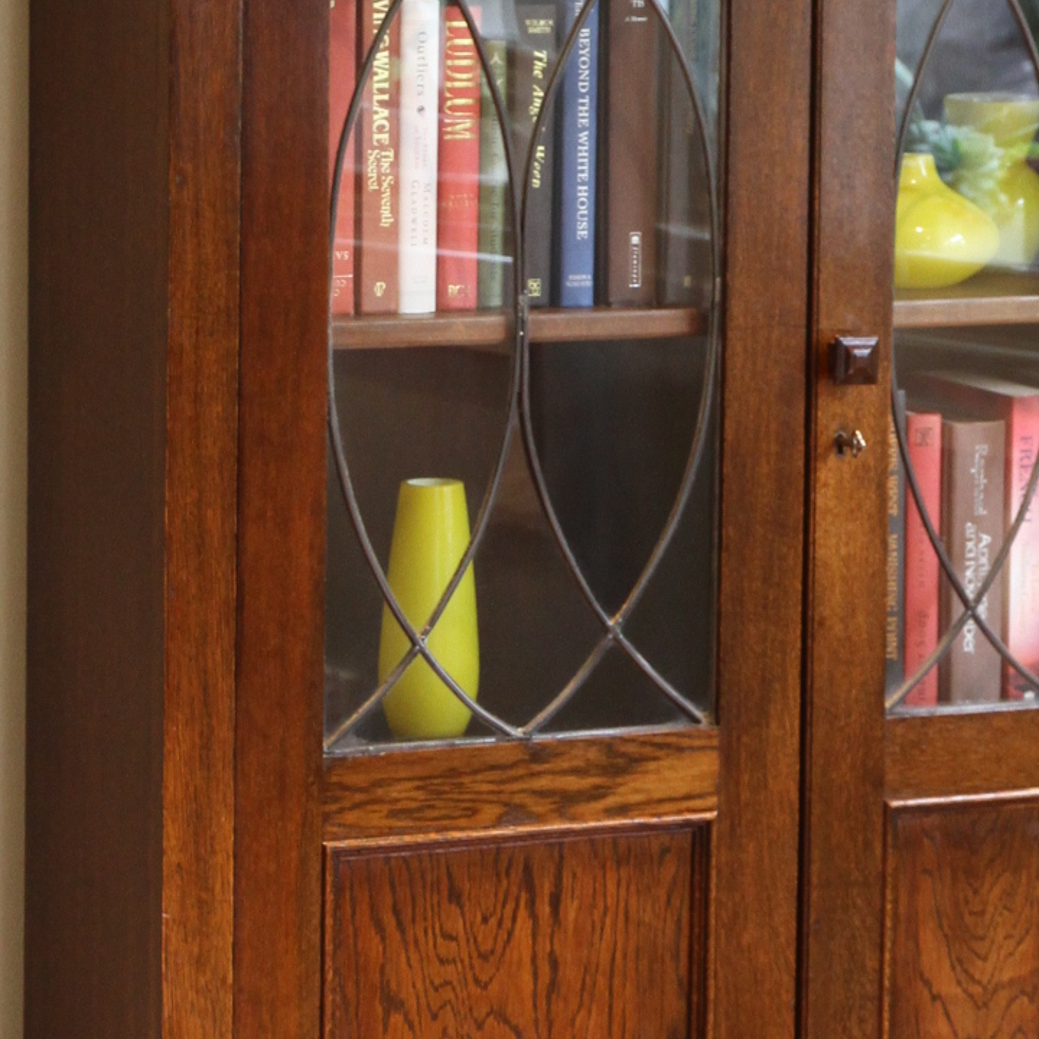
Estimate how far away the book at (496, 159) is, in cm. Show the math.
Endpoints: (496, 42), (496, 311)
Physical span: about 18.0 cm
Span in pixels = 311 - 42 = 269 px
Focal length: about 3750 px
Distance = focal length * physical span / span in pixels = 3750 * 18.0 / 269 = 250.9 cm
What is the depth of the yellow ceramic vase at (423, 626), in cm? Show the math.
Endpoints: (428, 478), (428, 737)
Physical span: about 17.5 cm
Span in pixels = 737 - 478 = 259 px
Distance = focal length * physical span / span in pixels = 3750 * 17.5 / 259 = 253.4 cm
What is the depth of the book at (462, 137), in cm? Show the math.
Endpoints: (462, 4), (456, 314)
Physical span: about 20.7 cm
Span in pixels = sqrt((462 - 456)^2 + (314 - 4)^2) = 310 px
Distance = focal length * physical span / span in pixels = 3750 * 20.7 / 310 = 250.4 cm
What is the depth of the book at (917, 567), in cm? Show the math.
Endpoints: (917, 396), (914, 707)
Physical span: about 22.1 cm
Span in pixels = sqrt((917 - 914)^2 + (707 - 396)^2) = 311 px
Distance = focal length * physical span / span in pixels = 3750 * 22.1 / 311 = 266.5 cm
